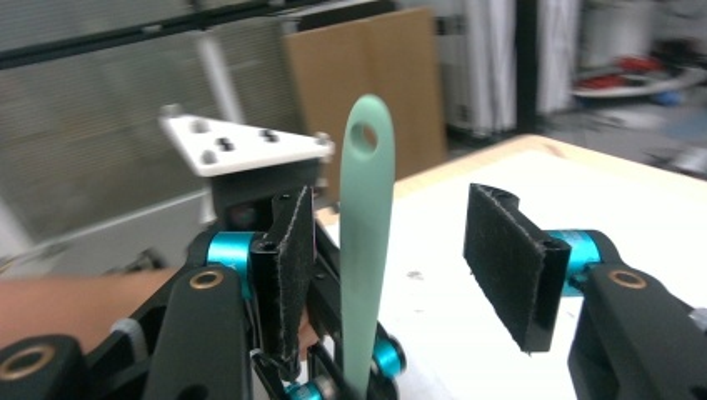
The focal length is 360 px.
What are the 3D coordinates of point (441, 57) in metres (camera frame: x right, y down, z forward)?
(0.545, -0.884, 2.252)

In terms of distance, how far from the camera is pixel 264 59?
7.672 feet

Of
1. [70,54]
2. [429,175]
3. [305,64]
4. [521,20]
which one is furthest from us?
[305,64]

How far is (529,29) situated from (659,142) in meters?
1.270

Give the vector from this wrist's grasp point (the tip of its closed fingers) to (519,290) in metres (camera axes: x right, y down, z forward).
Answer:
(0.027, 0.013, -0.034)

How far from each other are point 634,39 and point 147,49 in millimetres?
3214

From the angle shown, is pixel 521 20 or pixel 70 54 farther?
pixel 521 20

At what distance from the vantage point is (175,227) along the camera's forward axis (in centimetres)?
213.3

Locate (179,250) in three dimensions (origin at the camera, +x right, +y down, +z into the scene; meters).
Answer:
(-0.904, 0.268, 1.873)

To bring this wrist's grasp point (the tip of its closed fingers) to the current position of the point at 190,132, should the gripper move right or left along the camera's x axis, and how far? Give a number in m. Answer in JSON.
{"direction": "left", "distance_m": 0.093}

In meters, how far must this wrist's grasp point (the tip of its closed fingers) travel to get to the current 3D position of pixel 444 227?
0.394

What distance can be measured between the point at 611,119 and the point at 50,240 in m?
3.665

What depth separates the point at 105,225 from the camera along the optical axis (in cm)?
236.3

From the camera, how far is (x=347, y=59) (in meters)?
1.787

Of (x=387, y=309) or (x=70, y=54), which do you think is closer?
(x=387, y=309)

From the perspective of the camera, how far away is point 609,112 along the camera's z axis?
243.0cm

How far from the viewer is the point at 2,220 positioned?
6.983ft

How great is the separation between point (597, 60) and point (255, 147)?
3.322 metres

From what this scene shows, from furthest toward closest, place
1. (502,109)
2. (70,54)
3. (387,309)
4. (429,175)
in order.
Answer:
1. (502,109)
2. (70,54)
3. (429,175)
4. (387,309)

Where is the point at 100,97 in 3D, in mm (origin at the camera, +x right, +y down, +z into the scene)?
(-1491, -601, 2121)

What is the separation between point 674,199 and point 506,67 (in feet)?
3.468

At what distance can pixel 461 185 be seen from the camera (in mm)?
583

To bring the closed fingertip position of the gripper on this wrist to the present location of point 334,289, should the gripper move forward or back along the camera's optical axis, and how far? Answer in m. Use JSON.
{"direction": "forward", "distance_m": 0.064}

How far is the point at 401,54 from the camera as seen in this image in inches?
72.97

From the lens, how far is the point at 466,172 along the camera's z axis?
63.7 cm

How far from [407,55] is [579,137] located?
3.930 ft

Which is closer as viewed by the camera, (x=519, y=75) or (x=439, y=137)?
(x=519, y=75)
